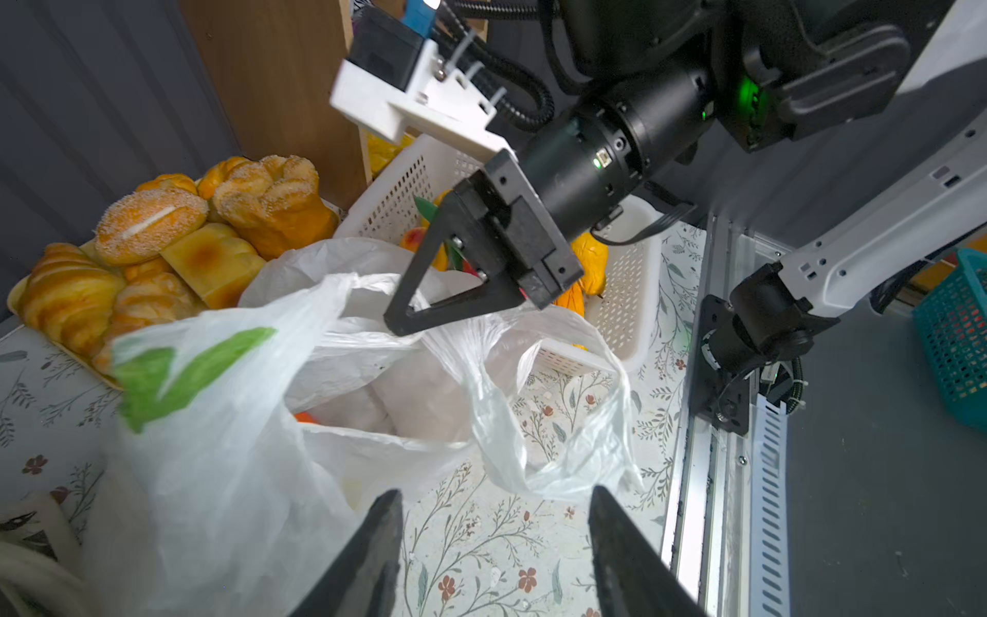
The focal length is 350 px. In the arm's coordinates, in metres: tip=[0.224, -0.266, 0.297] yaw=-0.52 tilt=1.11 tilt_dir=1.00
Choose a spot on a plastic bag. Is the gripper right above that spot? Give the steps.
Plastic bag: pixel (224, 438)
Spot straight below the gripper: (456, 563)
Error right in the picture ~ -0.082 m
Error up in the picture ~ 0.019 m
Picture right, in the arm's axes = (cos(yaw), sin(yaw)) = (cos(-0.52), sin(-0.52)) = (0.868, -0.497)
Picture up, in the arm's axes = (-sin(yaw), cos(yaw)) = (0.497, 0.868)
Move = error right * picture right + error up * picture up = -0.082 * (0.868, -0.497) + 0.019 * (0.497, 0.868) = (-0.062, 0.057) m
New position = tip + move = (0.224, -0.266) + (-0.062, 0.057) = (0.162, -0.209) m
Distance to move = sqrt((-0.062)**2 + 0.057**2) = 0.084 m
Lined up (within 0.02 m)? 0.084 >= 0.02, so no
